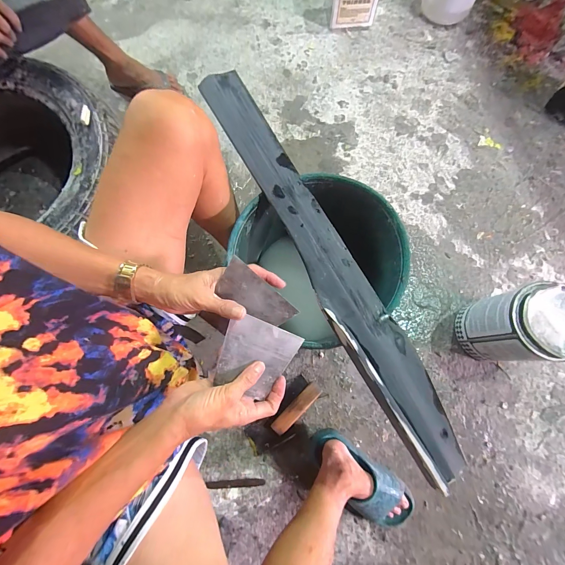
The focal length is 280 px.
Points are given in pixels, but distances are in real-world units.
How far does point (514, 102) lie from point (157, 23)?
49.13 inches

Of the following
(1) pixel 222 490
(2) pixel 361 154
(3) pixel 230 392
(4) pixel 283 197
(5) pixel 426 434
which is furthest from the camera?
(2) pixel 361 154

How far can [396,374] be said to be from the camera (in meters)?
0.404

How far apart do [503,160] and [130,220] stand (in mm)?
1067

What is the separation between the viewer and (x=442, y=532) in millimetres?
636

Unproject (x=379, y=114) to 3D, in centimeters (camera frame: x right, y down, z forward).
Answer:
(31.6, -53.8, 94.7)

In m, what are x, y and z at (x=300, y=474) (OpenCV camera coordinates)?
(0.043, 0.470, 0.664)

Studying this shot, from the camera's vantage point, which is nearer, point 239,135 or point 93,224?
point 93,224

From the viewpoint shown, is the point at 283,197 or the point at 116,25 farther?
the point at 116,25

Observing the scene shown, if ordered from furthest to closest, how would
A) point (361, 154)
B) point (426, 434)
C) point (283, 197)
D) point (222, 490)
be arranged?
1. point (361, 154)
2. point (222, 490)
3. point (283, 197)
4. point (426, 434)

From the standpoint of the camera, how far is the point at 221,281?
352 mm

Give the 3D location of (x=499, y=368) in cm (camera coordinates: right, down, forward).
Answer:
(57.0, 22.9, 72.2)

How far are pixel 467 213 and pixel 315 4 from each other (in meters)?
0.933

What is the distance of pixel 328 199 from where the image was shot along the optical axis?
1.832ft

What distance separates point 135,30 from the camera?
106.5cm

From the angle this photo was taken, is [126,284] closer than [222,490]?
Yes

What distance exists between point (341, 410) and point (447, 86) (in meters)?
1.099

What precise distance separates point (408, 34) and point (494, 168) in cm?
57.3

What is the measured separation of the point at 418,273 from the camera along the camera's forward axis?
0.799 metres

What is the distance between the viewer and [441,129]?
3.052ft

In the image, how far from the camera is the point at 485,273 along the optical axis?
0.801 metres

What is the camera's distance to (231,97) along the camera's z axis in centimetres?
55.3

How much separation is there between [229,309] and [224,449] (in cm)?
53.4
